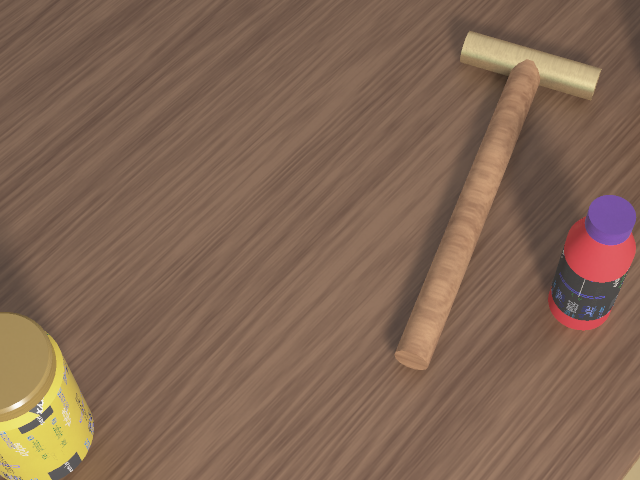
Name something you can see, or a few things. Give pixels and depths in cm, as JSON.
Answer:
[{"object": "bottle", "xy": [594, 264], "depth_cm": 73.4}]

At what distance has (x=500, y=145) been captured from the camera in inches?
33.92

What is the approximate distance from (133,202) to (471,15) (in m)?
0.331

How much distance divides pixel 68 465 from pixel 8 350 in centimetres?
11.1

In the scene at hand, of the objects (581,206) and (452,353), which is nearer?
(452,353)

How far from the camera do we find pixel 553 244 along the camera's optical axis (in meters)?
0.844

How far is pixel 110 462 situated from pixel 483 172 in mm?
343

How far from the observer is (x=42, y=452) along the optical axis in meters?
0.709

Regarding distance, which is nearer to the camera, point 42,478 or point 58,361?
point 58,361

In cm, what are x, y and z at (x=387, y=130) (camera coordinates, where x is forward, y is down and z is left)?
(90.2, -8.7, -5.4)

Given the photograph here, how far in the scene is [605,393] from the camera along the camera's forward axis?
0.781 meters

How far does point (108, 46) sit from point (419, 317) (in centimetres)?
36.9

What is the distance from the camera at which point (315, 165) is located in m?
0.886

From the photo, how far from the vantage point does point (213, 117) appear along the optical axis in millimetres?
913

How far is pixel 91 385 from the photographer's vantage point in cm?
79.2

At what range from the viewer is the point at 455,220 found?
2.721 feet

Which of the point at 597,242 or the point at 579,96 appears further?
the point at 579,96

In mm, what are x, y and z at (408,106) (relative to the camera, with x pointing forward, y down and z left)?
(914, -108, -72)
